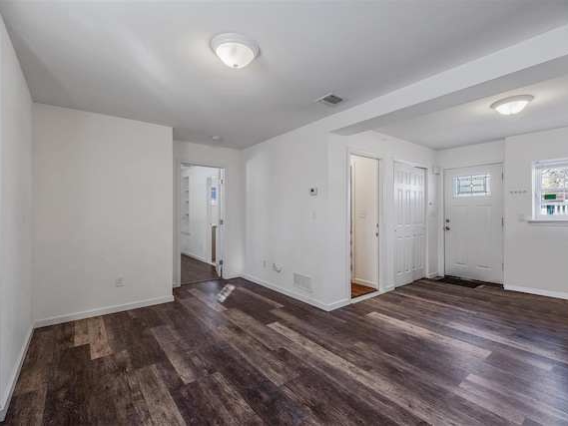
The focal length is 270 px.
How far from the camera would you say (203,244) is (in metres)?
6.94

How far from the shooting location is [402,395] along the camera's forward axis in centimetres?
184

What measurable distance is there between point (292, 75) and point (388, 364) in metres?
2.55

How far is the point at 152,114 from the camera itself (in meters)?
3.36

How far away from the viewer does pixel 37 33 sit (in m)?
1.89

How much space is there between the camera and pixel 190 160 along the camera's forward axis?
4667 mm

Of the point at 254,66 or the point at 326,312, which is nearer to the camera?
the point at 254,66

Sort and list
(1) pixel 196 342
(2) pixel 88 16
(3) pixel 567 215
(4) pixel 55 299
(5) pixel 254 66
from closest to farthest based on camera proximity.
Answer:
(2) pixel 88 16 < (5) pixel 254 66 < (1) pixel 196 342 < (4) pixel 55 299 < (3) pixel 567 215

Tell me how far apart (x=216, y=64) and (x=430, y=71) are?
5.79 feet

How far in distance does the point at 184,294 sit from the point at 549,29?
469cm

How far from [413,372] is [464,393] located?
343mm

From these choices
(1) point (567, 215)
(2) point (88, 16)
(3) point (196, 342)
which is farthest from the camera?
(1) point (567, 215)

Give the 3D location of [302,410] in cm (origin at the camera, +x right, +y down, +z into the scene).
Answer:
(12, 124, 172)

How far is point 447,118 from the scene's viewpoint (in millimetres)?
3445

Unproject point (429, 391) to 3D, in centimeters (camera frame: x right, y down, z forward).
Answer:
(101, 124, 187)

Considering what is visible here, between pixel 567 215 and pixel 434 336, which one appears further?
pixel 567 215

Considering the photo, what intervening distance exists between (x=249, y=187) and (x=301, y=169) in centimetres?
148

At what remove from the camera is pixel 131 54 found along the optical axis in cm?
209

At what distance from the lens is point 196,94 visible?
279 centimetres

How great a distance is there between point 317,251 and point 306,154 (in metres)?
1.34

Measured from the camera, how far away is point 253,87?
2.61 metres

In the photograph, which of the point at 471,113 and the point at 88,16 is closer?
the point at 88,16

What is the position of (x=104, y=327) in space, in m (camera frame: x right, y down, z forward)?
(-1.92, 1.23, 3.01)
